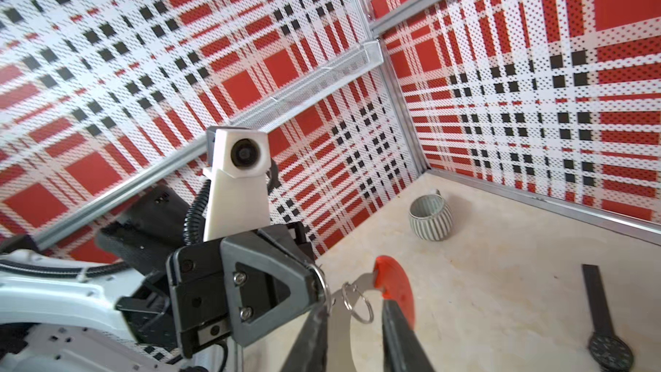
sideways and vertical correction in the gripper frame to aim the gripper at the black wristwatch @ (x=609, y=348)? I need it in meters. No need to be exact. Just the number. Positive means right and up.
(0.33, -0.23)
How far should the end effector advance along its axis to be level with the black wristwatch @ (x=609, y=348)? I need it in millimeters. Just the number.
132
